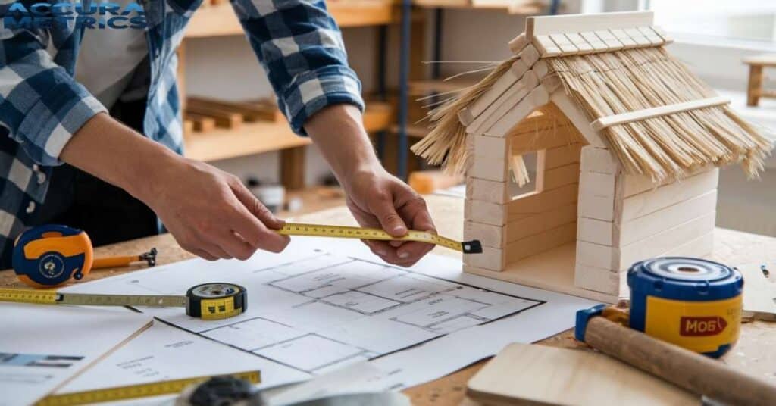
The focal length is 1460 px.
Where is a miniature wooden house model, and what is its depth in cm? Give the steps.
Location: (590, 155)
Opposite edges: (466, 192), (740, 118)
Size in the image = √((740 − 466)² + (192 − 118)²) = 284 px
Real size ≈ 32.5 cm
Depth = focal length × real size / size in the image = 1460 × 32.5 / 284 = 167.1 cm
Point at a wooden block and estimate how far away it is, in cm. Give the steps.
Location: (586, 23)
Opposite edges: (525, 27), (652, 18)
Size in the image = √((652 − 525)² + (27 − 18)²) = 127 px
Real size ≈ 14.6 cm
Depth = focal length × real size / size in the image = 1460 × 14.6 / 127 = 167.8 cm
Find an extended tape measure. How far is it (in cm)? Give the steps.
Location: (380, 235)
Opposite edges: (277, 230), (480, 245)
Size in the image = √((480 − 277)² + (245 − 230)²) = 204 px
Real size ≈ 23.2 cm
Depth = focal length × real size / size in the image = 1460 × 23.2 / 204 = 166.0 cm
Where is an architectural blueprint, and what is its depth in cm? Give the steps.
Location: (356, 311)
Opposite edges: (69, 288), (570, 326)
Size in the image = √((570 − 69)² + (326 − 288)²) = 502 px
Real size ≈ 53.3 cm
Depth = focal length × real size / size in the image = 1460 × 53.3 / 502 = 155.0 cm
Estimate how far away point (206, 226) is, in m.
1.545
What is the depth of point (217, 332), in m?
1.476
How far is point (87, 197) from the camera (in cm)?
195.3
